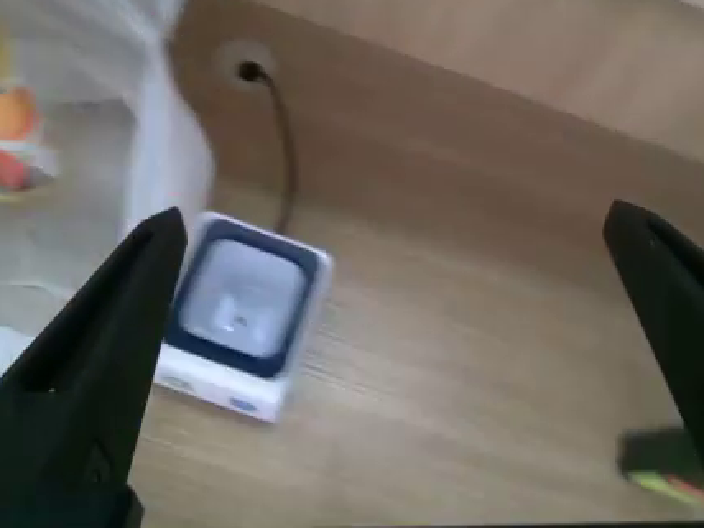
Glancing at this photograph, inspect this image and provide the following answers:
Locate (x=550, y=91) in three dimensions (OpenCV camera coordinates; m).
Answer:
(0.210, -0.184, 0.563)

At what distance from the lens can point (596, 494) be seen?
40.8 centimetres

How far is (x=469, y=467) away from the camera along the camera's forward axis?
396mm

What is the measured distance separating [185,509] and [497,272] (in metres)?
0.302

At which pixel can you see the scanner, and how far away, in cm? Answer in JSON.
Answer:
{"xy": [237, 311], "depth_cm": 33.5}

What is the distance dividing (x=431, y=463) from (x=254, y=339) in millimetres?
165

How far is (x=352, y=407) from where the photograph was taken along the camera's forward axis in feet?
1.297

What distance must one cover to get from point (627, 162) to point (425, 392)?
1.111ft

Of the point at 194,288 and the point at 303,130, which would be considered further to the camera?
the point at 303,130

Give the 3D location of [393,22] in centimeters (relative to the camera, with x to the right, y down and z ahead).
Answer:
(4.2, -24.2, 52.9)

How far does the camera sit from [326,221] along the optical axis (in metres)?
0.450

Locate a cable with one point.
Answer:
[290, 160]

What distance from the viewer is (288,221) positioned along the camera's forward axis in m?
0.441

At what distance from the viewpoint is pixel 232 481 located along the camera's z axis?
14.18 inches

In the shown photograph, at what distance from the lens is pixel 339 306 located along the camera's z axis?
1.390 feet

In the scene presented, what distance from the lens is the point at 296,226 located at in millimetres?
442

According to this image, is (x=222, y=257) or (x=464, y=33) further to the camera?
(x=464, y=33)

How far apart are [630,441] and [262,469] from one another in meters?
0.290
